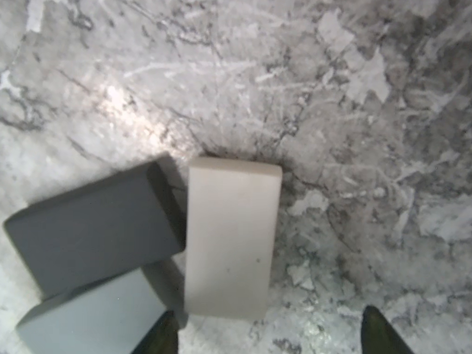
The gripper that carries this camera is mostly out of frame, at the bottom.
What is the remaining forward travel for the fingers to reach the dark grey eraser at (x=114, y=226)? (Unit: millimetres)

7

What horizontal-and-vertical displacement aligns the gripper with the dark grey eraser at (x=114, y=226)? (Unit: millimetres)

45 to the left, 31 up

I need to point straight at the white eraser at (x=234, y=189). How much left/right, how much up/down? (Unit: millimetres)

11 to the left, 42 up

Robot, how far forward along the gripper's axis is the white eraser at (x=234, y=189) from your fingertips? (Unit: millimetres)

9

